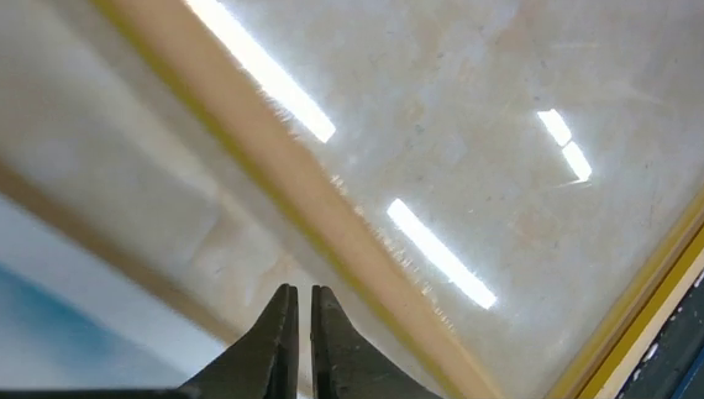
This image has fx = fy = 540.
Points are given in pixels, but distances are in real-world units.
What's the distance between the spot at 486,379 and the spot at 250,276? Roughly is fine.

about 15 cm

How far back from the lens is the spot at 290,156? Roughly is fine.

about 18 cm

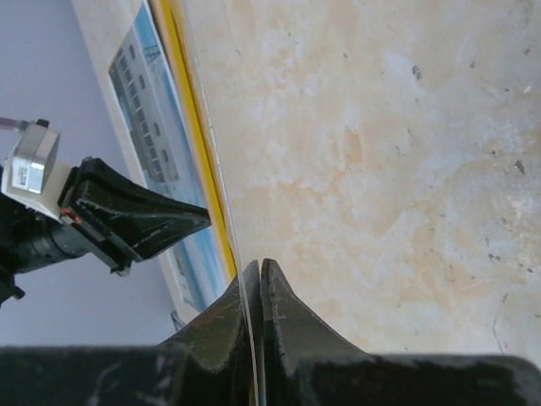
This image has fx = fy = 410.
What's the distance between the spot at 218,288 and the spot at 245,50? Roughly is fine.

about 31 cm

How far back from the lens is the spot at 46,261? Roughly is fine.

about 40 cm

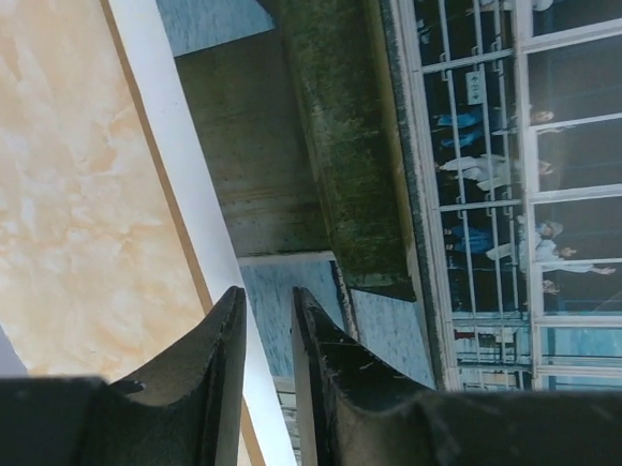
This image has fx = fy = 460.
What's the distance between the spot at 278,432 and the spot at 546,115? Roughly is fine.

about 15 cm

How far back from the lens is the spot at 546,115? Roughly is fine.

about 11 cm

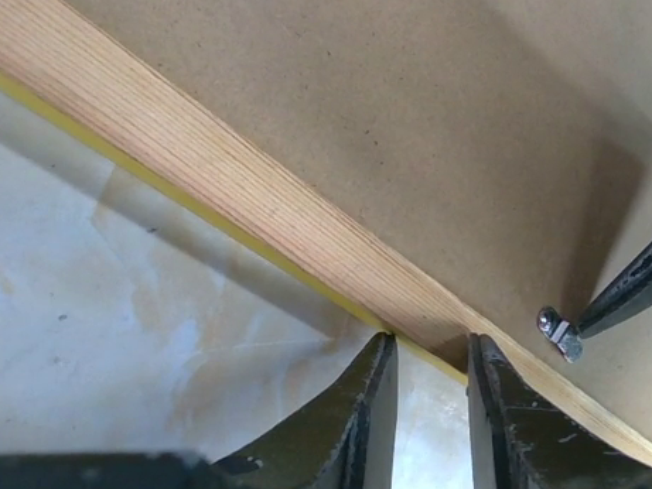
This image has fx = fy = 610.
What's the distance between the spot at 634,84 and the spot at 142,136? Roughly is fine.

about 14 cm

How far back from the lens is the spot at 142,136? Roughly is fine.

about 12 cm

